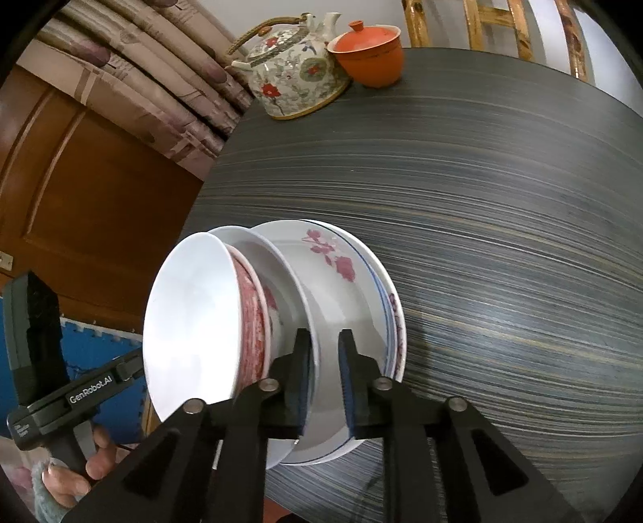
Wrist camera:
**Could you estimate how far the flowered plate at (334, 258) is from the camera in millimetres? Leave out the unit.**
161

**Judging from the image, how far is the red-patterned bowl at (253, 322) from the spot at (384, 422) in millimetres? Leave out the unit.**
70

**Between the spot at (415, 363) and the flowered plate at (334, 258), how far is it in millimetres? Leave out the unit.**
90

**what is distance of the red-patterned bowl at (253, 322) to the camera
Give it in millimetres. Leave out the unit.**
107

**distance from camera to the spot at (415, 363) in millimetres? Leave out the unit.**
151

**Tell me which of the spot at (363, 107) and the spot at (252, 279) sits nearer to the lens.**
spot at (252, 279)

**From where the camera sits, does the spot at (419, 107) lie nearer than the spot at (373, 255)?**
No.

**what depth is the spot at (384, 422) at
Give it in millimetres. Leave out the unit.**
66

